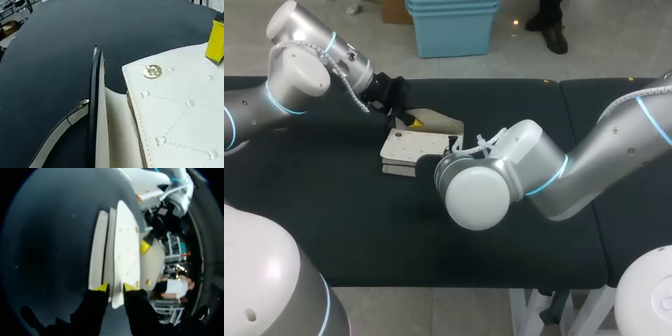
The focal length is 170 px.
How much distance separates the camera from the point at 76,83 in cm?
26.3

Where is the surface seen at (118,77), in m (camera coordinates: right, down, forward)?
(0.010, -0.010, 0.252)

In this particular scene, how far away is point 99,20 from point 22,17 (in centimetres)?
504.9

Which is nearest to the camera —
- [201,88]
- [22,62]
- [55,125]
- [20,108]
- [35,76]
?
[201,88]

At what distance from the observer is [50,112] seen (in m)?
0.227

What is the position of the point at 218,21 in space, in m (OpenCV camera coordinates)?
(0.113, -0.071, 0.144)

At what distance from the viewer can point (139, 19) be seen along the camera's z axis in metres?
0.422

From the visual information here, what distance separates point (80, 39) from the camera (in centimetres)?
39.3

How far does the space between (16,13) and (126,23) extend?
519.7 centimetres

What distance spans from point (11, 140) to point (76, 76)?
14.7 centimetres

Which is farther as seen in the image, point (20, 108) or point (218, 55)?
point (20, 108)

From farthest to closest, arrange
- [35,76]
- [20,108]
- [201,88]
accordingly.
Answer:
[35,76] > [20,108] > [201,88]

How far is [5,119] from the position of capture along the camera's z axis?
0.778ft

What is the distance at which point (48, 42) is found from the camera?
43.3 centimetres

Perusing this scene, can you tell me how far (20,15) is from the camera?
4.247 meters

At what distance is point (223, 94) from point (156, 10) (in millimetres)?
398

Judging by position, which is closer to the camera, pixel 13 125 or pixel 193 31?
pixel 13 125

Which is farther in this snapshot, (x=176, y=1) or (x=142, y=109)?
(x=176, y=1)

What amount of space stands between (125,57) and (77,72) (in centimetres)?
8.6

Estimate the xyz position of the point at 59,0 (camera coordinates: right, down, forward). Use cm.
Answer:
(-36.2, -61.7, 105.9)

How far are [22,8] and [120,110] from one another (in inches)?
202.03

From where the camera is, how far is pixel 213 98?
0.140 m

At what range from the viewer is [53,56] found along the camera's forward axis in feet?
1.179
